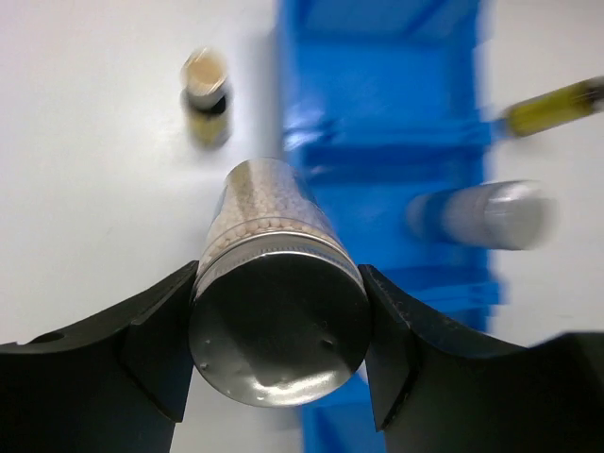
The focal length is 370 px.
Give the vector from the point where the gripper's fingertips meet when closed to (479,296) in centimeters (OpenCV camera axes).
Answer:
(17.1, 4.3, 18.0)

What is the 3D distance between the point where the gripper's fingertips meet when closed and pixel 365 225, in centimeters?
28.5

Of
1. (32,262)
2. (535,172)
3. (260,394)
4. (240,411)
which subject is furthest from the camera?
(535,172)

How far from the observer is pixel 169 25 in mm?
372

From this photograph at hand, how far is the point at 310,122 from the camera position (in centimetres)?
29.5

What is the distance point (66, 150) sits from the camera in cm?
35.9

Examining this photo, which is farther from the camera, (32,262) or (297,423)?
(297,423)

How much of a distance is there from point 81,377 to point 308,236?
6.6 cm

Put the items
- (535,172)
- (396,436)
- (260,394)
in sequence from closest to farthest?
(396,436)
(260,394)
(535,172)

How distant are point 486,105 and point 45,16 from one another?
18.98 inches

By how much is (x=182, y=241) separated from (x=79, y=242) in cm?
9.9

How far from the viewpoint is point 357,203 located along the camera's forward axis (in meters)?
0.417

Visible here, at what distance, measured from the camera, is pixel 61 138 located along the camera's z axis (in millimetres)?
358

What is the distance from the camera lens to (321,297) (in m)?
0.103

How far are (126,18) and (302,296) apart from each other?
0.386m

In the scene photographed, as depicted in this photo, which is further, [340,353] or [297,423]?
[297,423]

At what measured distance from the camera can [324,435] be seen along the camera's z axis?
369 millimetres

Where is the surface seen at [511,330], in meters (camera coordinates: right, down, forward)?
(0.277, 0.128, 0.468)

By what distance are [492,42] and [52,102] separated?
0.492 metres

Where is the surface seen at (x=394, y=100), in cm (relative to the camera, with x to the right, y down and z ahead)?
(11.4, -14.7, 42.0)

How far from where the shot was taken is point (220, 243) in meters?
0.115

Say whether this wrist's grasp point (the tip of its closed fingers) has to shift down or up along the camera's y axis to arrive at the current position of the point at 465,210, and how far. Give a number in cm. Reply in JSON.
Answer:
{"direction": "up", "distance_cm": 3.5}

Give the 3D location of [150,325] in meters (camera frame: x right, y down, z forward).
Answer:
(-0.036, 0.024, 0.093)

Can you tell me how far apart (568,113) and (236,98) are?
1.170ft

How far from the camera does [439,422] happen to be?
0.218 feet

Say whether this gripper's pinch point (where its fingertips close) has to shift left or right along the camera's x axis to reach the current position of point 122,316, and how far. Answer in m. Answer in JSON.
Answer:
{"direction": "left", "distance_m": 0.037}

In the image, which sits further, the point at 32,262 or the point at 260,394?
the point at 32,262
